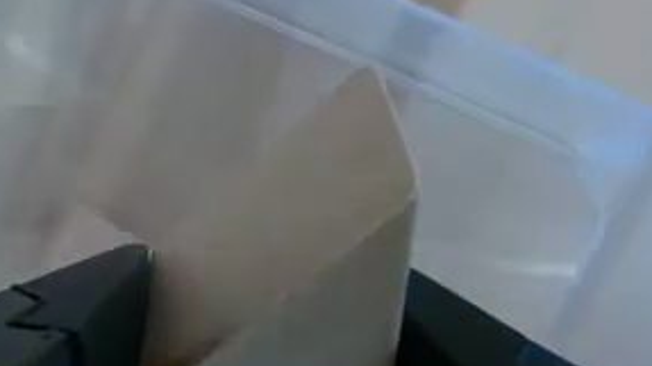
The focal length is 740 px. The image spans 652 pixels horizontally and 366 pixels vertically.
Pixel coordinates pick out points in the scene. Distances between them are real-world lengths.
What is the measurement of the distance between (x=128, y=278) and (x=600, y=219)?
17.3 cm

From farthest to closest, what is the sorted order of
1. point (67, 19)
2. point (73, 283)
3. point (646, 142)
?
point (646, 142)
point (67, 19)
point (73, 283)

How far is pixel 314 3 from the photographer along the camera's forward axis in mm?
194

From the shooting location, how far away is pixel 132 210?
19.0 centimetres

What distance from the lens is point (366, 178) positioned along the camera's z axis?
0.09 metres

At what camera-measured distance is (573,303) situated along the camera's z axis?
9.12 inches

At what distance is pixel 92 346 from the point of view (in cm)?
6.8

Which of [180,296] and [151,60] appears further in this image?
[151,60]

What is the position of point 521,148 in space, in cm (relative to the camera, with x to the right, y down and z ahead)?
(5.2, -1.0, 21.8)

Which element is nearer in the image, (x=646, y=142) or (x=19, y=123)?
(x=19, y=123)

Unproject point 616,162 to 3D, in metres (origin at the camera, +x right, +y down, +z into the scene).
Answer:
(0.080, -0.006, 0.227)

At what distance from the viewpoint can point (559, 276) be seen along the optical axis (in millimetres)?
229

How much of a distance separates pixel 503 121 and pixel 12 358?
17.9 cm

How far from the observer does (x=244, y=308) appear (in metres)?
0.09

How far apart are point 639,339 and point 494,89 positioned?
0.293ft

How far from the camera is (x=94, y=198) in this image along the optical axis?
0.19 metres

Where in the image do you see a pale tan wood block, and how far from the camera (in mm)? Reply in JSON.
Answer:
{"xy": [294, 321], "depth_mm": 85}

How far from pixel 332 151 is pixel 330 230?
0.044 ft
